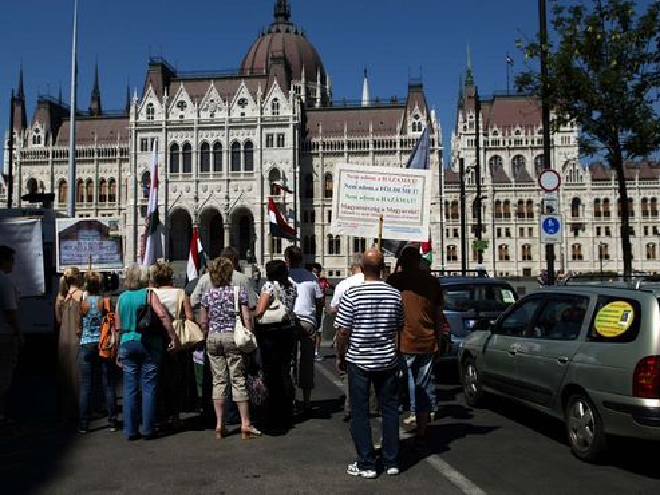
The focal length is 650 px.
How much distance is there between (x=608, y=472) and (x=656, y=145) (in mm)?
9530

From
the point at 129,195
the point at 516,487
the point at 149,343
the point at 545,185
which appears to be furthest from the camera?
the point at 129,195

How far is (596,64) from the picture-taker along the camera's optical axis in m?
13.5

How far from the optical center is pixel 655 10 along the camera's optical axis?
1335 centimetres

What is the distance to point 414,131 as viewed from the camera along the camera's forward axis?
231ft

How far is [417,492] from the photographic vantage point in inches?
196

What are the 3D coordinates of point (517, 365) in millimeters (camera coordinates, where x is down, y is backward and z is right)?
(1259, -7211, 1972)

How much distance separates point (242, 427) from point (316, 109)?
69.3 metres

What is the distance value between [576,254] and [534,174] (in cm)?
1040

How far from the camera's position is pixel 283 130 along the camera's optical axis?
65.2m

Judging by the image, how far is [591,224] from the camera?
73.0m

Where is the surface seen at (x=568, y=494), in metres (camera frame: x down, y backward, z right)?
(1.84, -5.09, 1.76)

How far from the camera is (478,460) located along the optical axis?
593 cm

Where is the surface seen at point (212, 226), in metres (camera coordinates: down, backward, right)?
(-2.18, -67.42, -12.34)

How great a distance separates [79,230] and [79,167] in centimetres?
6372

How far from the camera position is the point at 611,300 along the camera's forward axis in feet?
20.5

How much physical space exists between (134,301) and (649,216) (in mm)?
78384

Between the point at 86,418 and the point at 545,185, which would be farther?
the point at 545,185

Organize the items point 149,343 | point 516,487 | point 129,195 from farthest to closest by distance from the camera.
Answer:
point 129,195, point 149,343, point 516,487

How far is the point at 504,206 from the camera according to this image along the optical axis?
73122mm

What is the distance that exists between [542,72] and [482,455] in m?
10.3

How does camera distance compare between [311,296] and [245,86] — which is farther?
[245,86]

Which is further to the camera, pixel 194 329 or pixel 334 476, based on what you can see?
pixel 194 329
